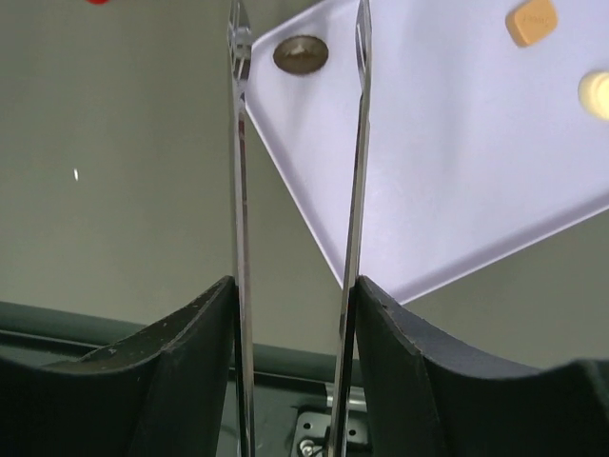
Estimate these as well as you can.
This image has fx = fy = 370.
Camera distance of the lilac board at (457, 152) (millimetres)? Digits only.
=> 276
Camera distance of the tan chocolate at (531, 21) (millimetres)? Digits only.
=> 247
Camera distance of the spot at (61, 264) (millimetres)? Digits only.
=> 304
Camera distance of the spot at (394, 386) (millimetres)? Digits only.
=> 84
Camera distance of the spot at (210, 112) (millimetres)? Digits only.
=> 274
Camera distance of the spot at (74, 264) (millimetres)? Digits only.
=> 304
